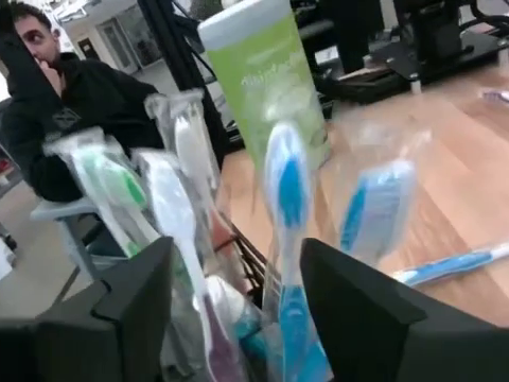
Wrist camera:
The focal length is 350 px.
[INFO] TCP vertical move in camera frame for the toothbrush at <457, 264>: Down.
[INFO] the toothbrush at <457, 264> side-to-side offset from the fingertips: Right: 6.7 inches.
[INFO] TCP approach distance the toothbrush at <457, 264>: 4.5 inches.
